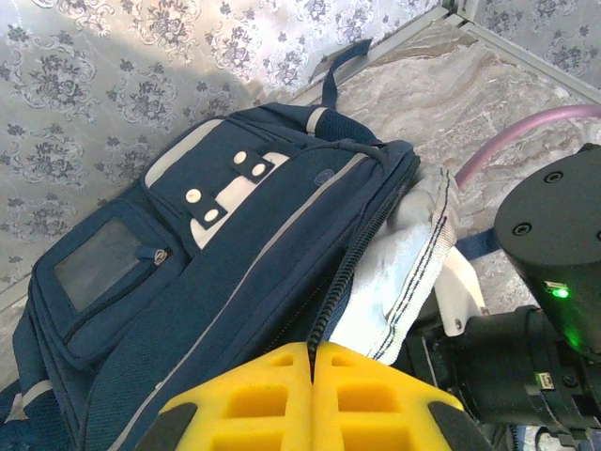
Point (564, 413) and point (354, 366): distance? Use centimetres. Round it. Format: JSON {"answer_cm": 14}
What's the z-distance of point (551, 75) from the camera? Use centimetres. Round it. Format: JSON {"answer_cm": 47}
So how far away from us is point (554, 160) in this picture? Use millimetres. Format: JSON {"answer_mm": 412}
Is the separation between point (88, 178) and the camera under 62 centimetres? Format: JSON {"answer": true}
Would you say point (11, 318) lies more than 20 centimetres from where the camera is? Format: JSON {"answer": true}
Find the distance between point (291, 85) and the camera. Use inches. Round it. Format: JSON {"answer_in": 20}
